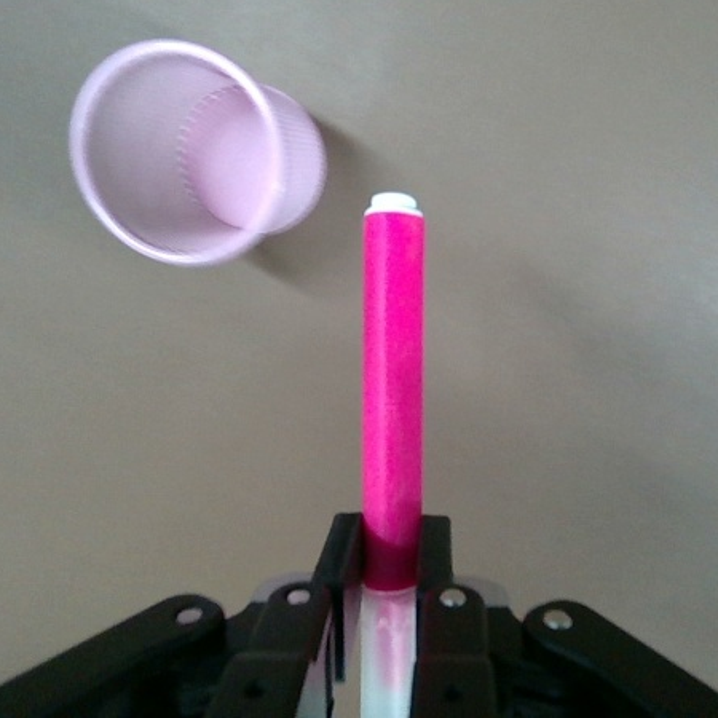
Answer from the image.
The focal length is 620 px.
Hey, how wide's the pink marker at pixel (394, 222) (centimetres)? Roughly 1.4 cm.
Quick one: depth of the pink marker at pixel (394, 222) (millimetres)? Roughly 147 mm.
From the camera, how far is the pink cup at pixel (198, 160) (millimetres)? Roughly 345 mm.
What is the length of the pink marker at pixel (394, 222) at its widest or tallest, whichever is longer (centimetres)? Roughly 9.5 cm.
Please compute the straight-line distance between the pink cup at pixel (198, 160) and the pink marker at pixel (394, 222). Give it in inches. Roughly 9.6 in.
